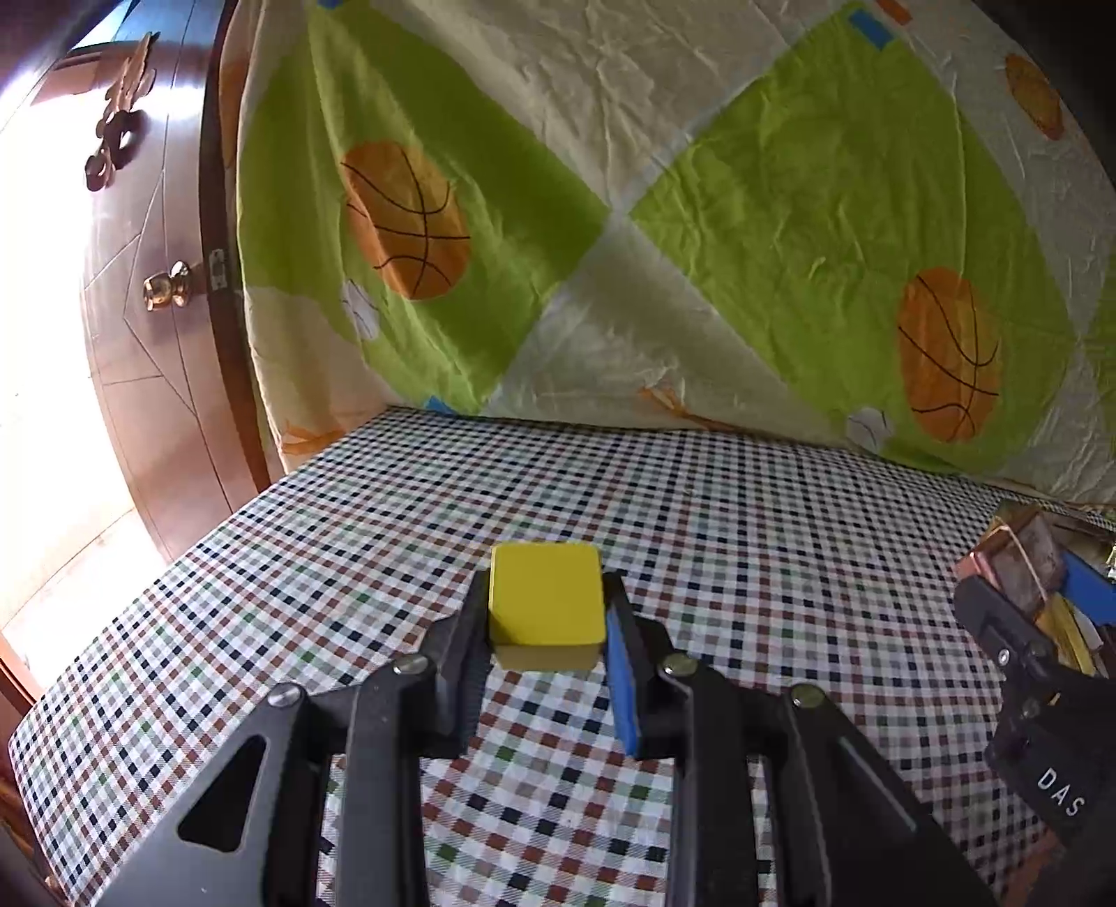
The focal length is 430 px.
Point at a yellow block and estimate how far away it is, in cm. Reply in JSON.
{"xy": [545, 603], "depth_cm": 10.1}
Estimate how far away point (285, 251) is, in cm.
36.3
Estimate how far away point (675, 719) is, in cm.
6.7
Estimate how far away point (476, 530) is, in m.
0.27
